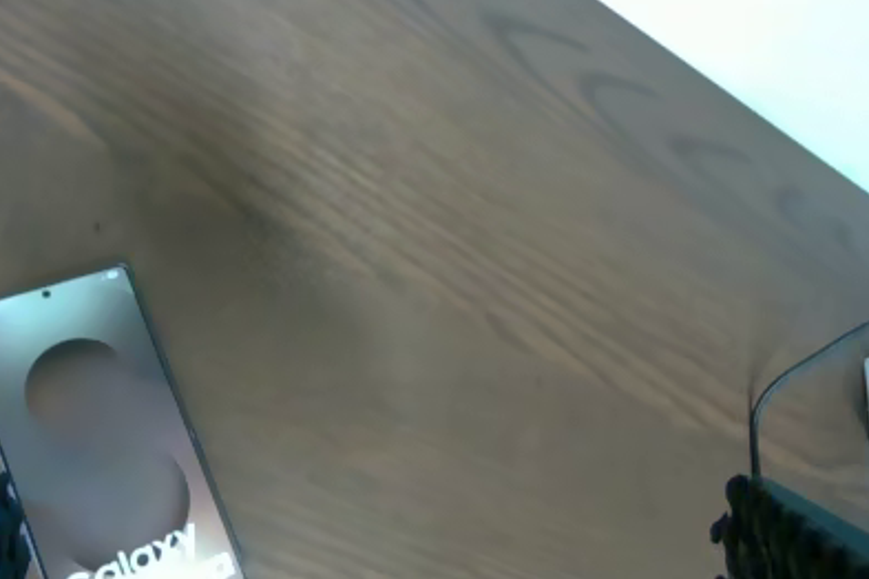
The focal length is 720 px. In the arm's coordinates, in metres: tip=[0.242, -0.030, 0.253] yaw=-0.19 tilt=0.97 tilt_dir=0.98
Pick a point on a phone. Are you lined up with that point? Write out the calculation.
Phone: pixel (96, 438)
Where the gripper would land if it went straight down: (84, 550)
Offset right in the image ≈ -0.002 m
Offset up in the image ≈ 0.046 m
Image right, in the arm's axes = (cos(yaw), sin(yaw)) = (cos(-0.19), sin(-0.19)) = (0.982, -0.189)
Image up, in the arm's axes = (-sin(yaw), cos(yaw)) = (0.189, 0.982)
Move = offset right × image right + offset up × image up = -0.002 × (0.982, -0.189) + 0.046 × (0.189, 0.982) = (0.007, 0.046) m
Target = tip + move = (0.242, -0.030) + (0.007, 0.046) = (0.249, 0.016) m
Distance to move = √(0.007² + 0.046²) = 0.047 m
Lined up (within 0.02 m)? 0.047 ≥ 0.02, so no
